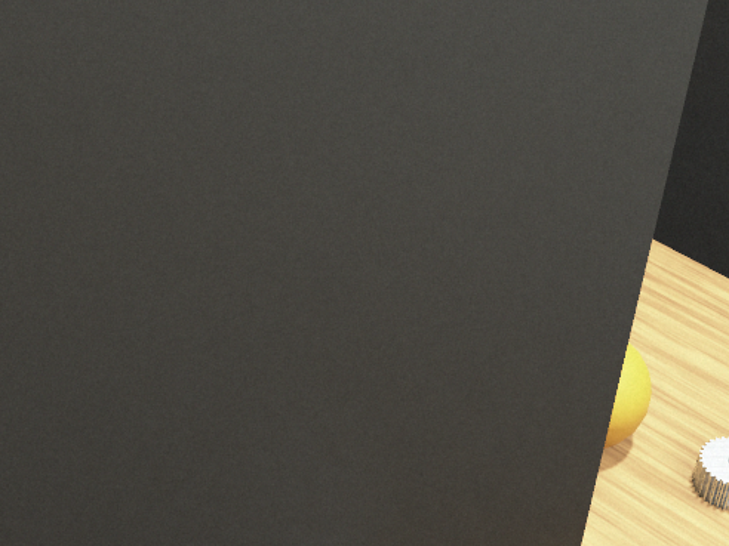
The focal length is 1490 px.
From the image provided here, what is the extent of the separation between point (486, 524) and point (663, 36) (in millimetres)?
215

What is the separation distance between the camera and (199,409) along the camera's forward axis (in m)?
0.438

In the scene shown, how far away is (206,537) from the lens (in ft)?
1.558

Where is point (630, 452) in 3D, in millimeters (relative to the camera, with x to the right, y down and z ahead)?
(144, 97, 807)

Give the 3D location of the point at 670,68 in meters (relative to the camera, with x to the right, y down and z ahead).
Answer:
(0.107, -0.071, 0.520)

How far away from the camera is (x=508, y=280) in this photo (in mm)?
520

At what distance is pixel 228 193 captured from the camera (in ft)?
1.305

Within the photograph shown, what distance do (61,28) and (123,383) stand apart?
115 mm

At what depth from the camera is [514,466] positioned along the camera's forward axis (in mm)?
598

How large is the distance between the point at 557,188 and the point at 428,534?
6.00 inches

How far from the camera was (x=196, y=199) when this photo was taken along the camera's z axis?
39.0cm

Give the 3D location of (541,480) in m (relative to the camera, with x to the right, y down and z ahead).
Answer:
(0.074, 0.086, 0.621)

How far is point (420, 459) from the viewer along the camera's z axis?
21.35 inches

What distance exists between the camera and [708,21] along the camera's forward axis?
102.0 cm

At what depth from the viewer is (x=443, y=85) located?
1.435ft
